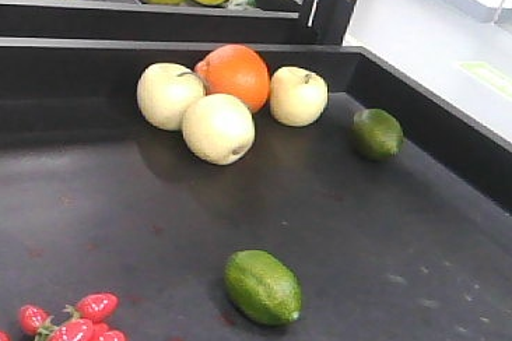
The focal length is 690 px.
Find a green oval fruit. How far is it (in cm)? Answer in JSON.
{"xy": [262, 287], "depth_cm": 58.2}
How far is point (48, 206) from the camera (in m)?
0.671
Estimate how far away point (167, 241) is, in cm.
67.3
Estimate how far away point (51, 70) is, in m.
0.827
